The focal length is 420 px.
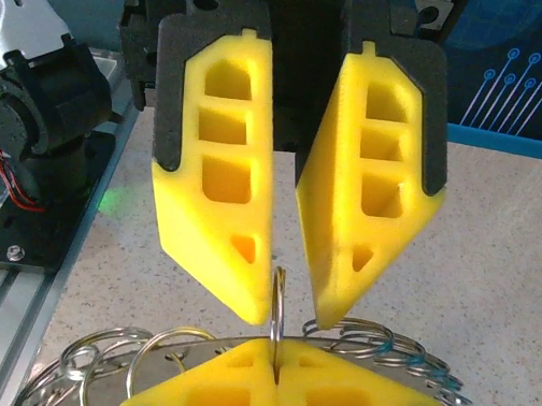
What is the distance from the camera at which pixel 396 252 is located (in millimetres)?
94

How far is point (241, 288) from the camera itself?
3.34 inches

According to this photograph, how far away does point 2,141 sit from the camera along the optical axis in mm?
341

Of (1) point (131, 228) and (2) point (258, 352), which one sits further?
(1) point (131, 228)

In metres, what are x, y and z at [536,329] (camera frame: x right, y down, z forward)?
(0.273, 0.130, 0.428)

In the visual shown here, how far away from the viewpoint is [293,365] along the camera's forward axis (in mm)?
77

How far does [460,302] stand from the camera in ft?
1.42

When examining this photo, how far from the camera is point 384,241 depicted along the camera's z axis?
9.2cm

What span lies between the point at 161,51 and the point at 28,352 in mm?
303

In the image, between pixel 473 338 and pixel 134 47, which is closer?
pixel 134 47

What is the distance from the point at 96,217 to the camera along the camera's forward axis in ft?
1.36

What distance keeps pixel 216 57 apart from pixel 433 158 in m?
0.06

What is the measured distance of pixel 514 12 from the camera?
613 mm

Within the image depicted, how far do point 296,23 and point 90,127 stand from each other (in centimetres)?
28.9

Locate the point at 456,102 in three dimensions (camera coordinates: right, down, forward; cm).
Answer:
(31.7, -17.2, 71.8)

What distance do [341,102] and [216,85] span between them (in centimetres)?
3.0

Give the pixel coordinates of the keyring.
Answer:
(276, 304)

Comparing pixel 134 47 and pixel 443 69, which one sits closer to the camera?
pixel 443 69
